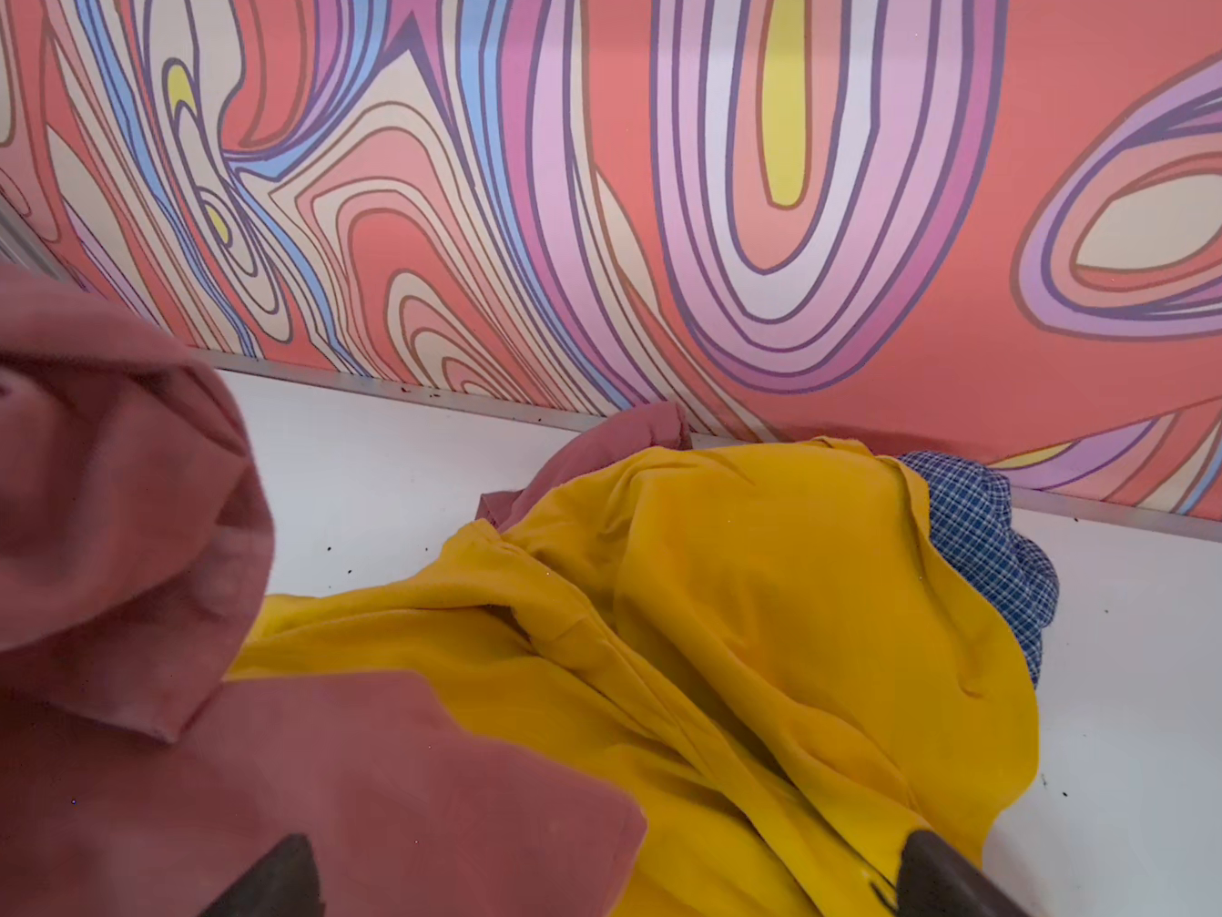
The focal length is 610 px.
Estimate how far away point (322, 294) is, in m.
0.56
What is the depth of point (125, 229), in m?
0.58
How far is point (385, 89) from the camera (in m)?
0.41
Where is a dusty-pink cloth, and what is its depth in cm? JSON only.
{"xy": [654, 425], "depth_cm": 42.0}
